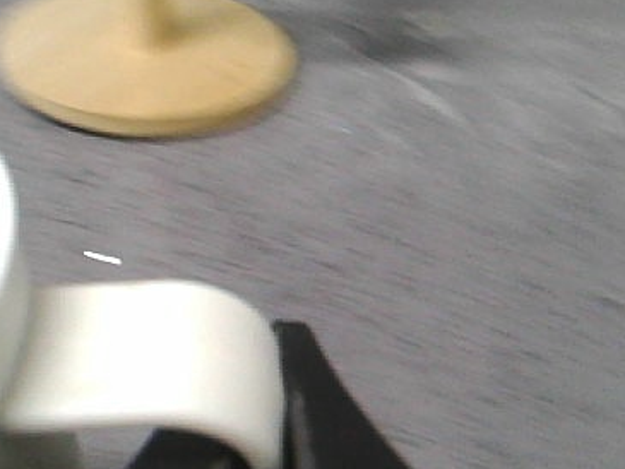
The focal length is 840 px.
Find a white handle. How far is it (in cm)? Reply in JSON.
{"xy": [137, 353], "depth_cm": 8.5}
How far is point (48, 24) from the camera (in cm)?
38.8
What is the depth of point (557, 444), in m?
0.217
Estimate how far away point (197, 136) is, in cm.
33.8
